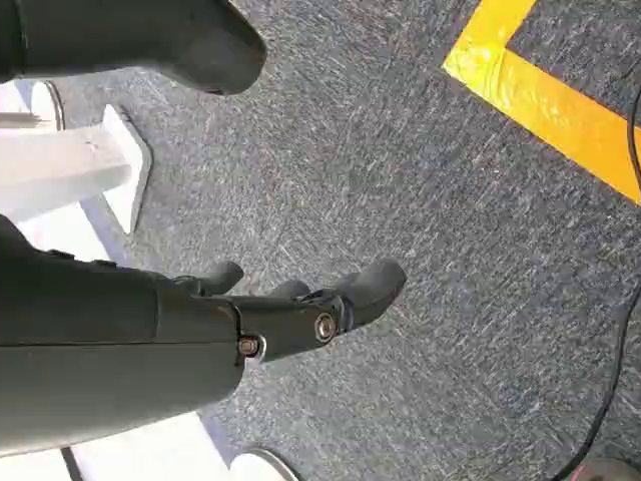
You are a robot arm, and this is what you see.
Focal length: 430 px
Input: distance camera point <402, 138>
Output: The depth at point <402, 138> is 62.2 cm.
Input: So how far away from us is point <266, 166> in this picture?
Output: Seen from the camera, point <266, 166> lies at a depth of 81.2 cm.
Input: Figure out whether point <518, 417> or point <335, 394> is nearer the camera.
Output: Of point <335, 394> and point <518, 417>, the one in front from the camera's view is point <518, 417>.
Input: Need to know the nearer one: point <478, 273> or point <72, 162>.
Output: From the camera's viewpoint, the closer of point <478, 273> and point <72, 162> is point <478, 273>.
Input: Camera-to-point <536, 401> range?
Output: The estimated depth of point <536, 401> from the camera is 57.8 cm.
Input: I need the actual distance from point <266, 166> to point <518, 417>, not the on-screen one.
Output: Point <266, 166> and point <518, 417> sit about 56.5 cm from each other.
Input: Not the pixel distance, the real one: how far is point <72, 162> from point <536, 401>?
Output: The actual distance between point <72, 162> and point <536, 401> is close to 106.6 cm.
